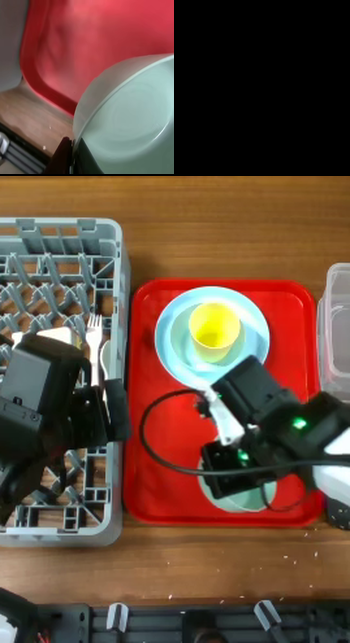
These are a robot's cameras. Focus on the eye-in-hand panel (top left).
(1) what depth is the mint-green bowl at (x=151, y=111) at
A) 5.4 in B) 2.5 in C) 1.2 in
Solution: A) 5.4 in
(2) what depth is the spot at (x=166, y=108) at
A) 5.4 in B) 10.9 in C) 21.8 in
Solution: A) 5.4 in
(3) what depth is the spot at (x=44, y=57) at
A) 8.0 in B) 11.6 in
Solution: A) 8.0 in
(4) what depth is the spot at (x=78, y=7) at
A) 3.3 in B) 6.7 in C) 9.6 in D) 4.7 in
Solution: B) 6.7 in
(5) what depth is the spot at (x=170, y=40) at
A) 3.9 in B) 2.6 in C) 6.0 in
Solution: C) 6.0 in
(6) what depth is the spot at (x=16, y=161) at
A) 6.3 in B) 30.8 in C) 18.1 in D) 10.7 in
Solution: D) 10.7 in
